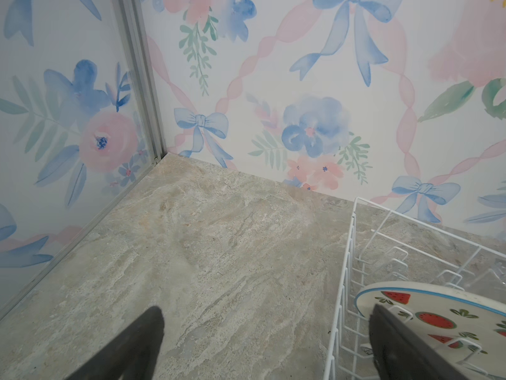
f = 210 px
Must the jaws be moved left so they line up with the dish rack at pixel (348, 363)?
No.

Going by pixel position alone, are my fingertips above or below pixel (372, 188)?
Below.

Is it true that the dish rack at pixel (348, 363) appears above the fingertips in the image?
No.

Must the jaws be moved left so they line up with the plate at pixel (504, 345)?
No.

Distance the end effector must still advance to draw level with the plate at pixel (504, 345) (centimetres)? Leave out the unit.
6.6

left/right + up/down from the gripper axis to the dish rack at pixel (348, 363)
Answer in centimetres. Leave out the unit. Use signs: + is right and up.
[12.0, -24.9]

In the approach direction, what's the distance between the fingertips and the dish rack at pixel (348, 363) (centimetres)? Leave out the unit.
10.8

